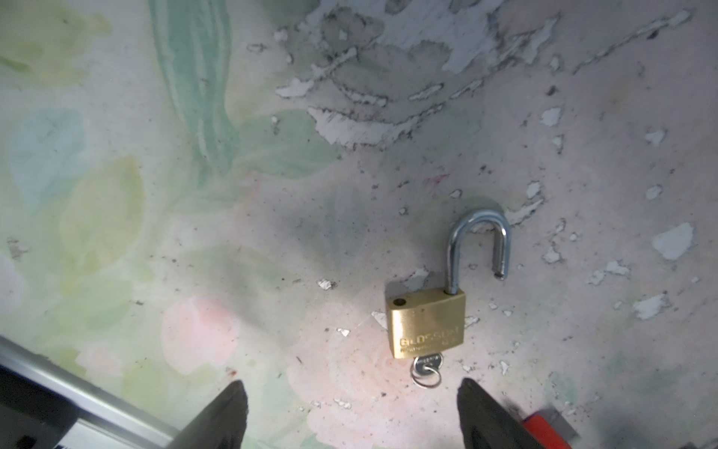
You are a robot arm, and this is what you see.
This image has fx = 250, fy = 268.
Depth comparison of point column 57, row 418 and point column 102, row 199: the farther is point column 57, row 418.
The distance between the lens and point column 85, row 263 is 10.0 centimeters.
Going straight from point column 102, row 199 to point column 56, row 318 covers 5.8 centimeters.
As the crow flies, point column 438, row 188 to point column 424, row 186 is 0.6 centimeters.
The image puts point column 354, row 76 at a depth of 8.5 centimeters.
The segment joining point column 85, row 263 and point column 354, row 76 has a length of 12.3 centimeters.
